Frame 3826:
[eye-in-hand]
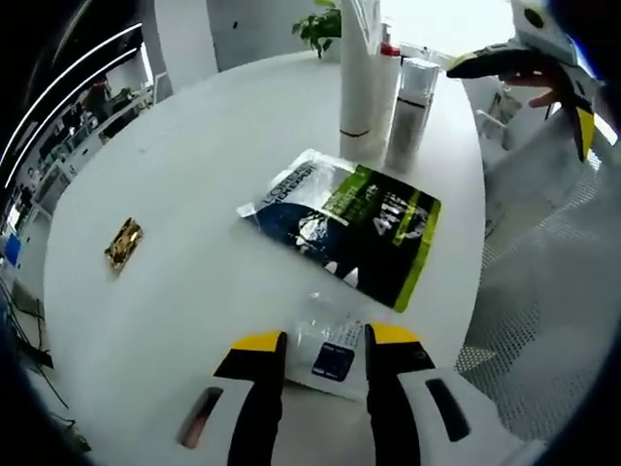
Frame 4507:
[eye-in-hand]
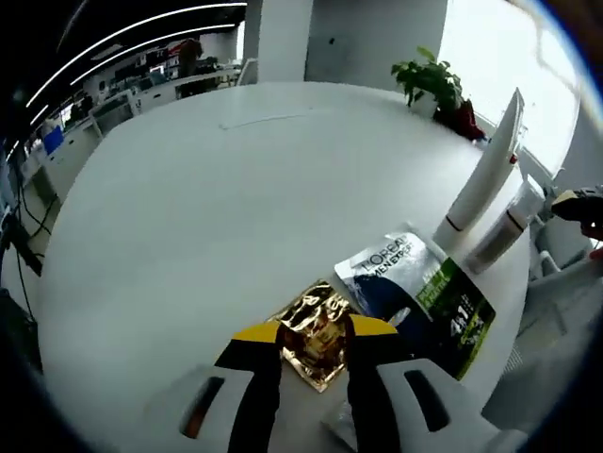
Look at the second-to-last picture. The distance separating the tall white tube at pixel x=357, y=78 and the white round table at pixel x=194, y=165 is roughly 23 centimetres.
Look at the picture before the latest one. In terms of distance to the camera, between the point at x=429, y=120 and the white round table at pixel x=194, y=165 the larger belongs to the point at x=429, y=120.
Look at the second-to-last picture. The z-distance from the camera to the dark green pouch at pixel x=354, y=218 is 17 centimetres.
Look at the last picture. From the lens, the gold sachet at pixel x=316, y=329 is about 13 centimetres away.
